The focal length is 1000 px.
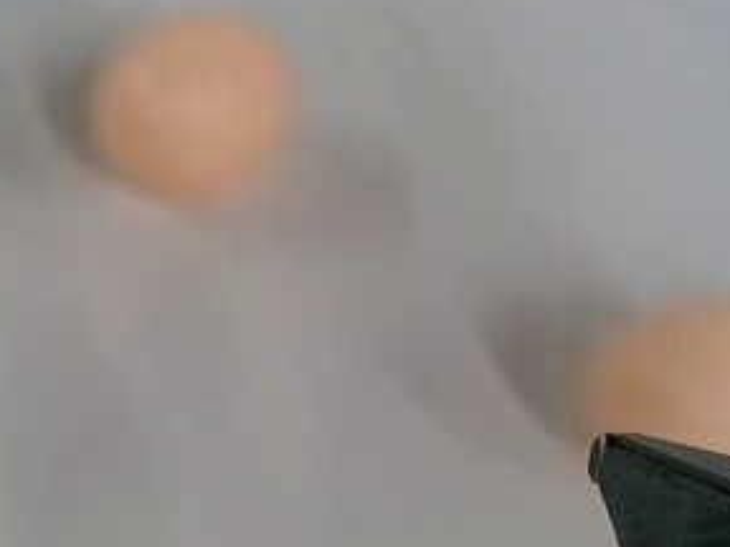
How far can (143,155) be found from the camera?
242 mm

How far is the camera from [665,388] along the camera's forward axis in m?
0.226

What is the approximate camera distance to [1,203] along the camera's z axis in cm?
23.5

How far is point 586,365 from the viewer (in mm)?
241

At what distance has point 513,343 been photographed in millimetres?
241

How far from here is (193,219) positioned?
24.5 centimetres

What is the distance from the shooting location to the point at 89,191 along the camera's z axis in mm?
243
